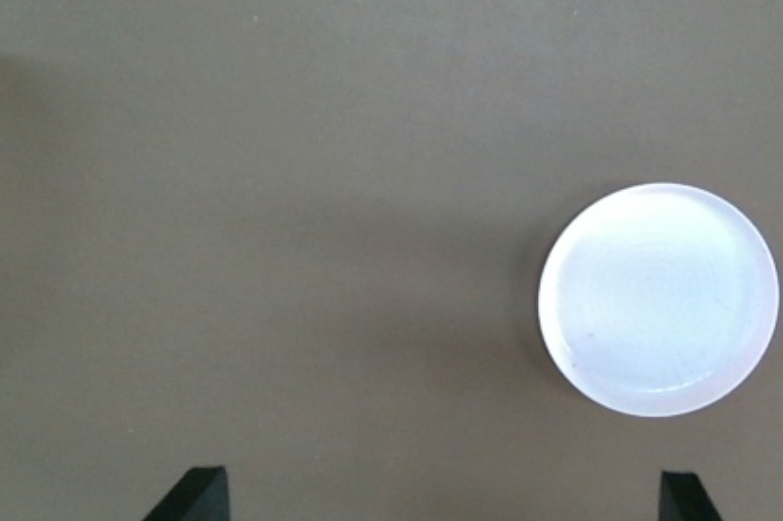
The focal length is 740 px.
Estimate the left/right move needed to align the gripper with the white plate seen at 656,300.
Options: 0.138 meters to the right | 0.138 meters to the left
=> 0.138 meters to the right
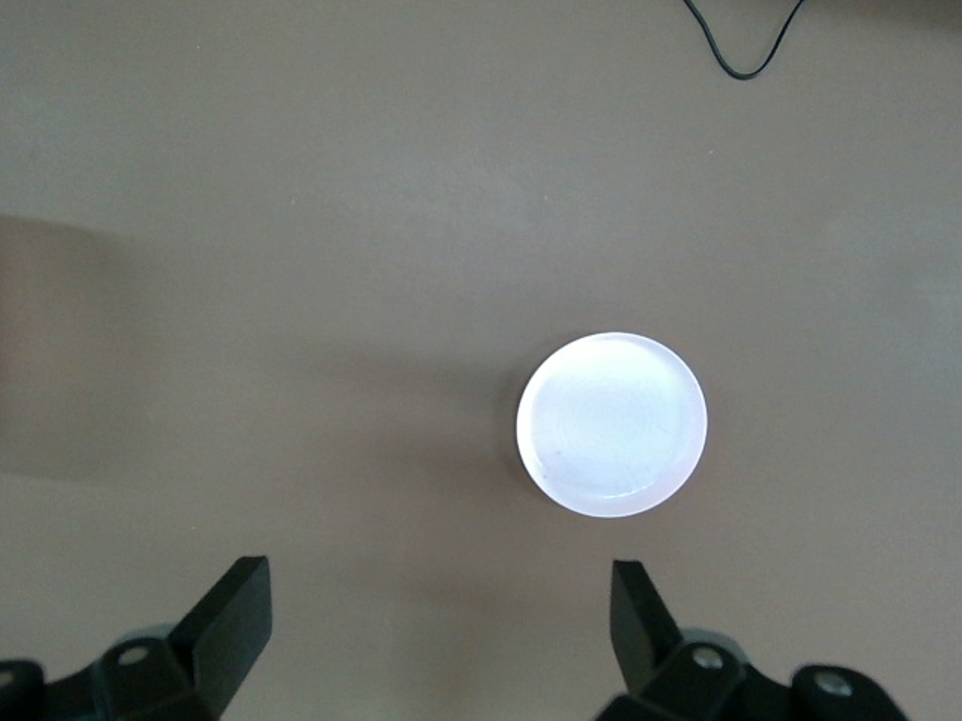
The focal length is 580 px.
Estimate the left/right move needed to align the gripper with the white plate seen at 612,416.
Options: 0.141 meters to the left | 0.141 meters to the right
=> 0.141 meters to the right
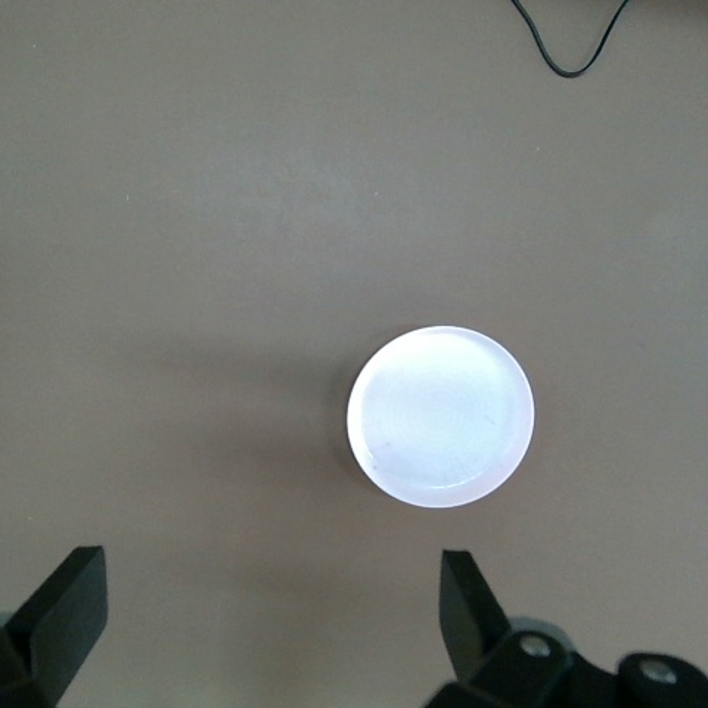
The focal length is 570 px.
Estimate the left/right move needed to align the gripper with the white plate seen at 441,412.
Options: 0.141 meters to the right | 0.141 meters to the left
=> 0.141 meters to the right
